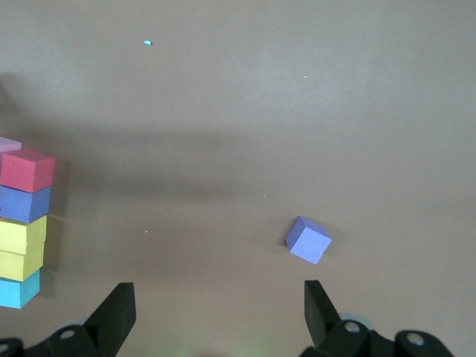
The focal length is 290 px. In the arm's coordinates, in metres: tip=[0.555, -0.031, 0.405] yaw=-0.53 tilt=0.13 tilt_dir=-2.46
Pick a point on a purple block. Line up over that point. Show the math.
Purple block: at (308, 239)
Where the gripper would land: (241, 160)
Offset right in the image ≈ 0.124 m
Offset up in the image ≈ -0.141 m
Image right, in the arm's axes = (cos(yaw), sin(yaw)) = (cos(-0.53), sin(-0.53)) = (0.863, -0.506)
Image up, in the arm's axes = (-sin(yaw), cos(yaw)) = (0.506, 0.863)
Move = offset right · image right + offset up · image up = 0.124 · (0.863, -0.506) + (-0.141) · (0.506, 0.863) = (0.036, -0.184) m
Target = tip + move = (0.555, -0.031) + (0.036, -0.184) = (0.591, -0.215) m
Distance to move = √(0.036² + (-0.184)²) = 0.187 m
Lined up before moving (within 0.02 m)? 0.187 ≥ 0.02, so no
